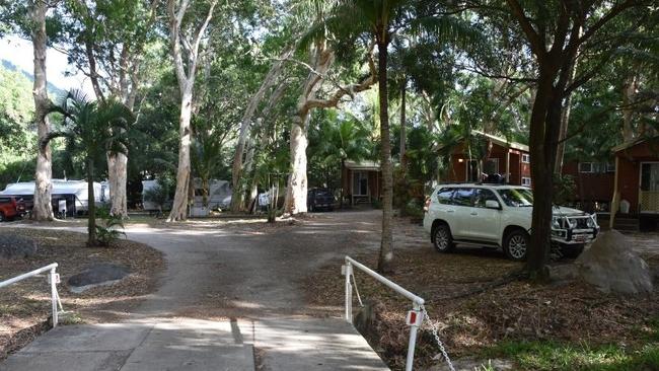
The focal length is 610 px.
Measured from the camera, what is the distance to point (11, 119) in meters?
34.3

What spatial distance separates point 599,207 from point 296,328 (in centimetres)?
2563

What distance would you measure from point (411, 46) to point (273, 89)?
22.4 m

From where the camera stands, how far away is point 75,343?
661 cm

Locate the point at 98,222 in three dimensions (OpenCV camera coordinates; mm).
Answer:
(-8982, 1441, 23625)

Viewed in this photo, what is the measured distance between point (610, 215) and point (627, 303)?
54.2ft

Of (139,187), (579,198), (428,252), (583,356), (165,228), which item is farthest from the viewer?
(139,187)

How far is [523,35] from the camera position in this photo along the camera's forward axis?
44.1ft

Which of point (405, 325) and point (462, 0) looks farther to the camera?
point (462, 0)

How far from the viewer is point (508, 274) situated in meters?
10.6

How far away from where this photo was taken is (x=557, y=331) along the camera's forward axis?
7.17 meters

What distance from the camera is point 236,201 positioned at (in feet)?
115

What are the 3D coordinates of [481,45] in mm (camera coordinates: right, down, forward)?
(3191, -2957, 12773)

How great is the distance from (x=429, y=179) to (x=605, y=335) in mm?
20431

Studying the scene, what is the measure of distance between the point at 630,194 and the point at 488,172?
7335mm

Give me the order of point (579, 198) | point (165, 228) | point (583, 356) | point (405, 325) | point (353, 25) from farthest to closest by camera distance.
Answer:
1. point (579, 198)
2. point (165, 228)
3. point (353, 25)
4. point (405, 325)
5. point (583, 356)

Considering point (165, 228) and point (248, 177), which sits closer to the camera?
point (165, 228)

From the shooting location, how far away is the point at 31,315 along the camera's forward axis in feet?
28.0

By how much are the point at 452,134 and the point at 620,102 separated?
6.73 metres

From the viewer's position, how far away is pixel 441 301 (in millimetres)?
8797

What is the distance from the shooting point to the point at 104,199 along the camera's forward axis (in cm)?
4275

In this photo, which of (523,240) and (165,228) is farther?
(165,228)

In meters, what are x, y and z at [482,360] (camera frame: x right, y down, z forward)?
(1.59, 1.82, 6.32)
